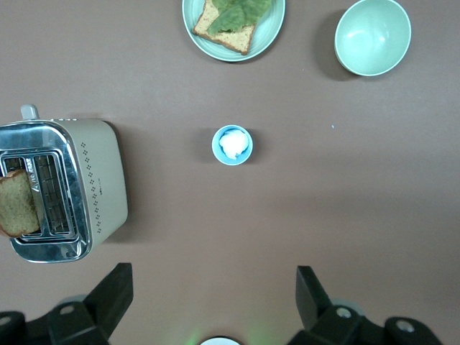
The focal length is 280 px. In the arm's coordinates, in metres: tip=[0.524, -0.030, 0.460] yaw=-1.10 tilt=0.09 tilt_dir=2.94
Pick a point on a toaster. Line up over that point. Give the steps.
Toaster: at (69, 157)
Where the gripper would land: (239, 169)
Gap right in the picture ~ -0.275 m
Gap up in the picture ~ 0.050 m
Picture right, in the arm's axes = (cos(yaw), sin(yaw)) = (cos(-1.10), sin(-1.10)) = (0.454, -0.891)
Picture up, in the arm's axes = (-sin(yaw), cos(yaw)) = (0.891, 0.454)
Move = gap right * picture right + gap up * picture up = -0.275 * (0.454, -0.891) + 0.050 * (0.891, 0.454) = (-0.080, 0.268) m
Target = tip + move = (0.524, -0.030) + (-0.080, 0.268) = (0.444, 0.238) m
Distance to move = sqrt((-0.080)**2 + 0.268**2) = 0.280 m
Lined up before the move (within 0.02 m)? 0.280 >= 0.02, so no
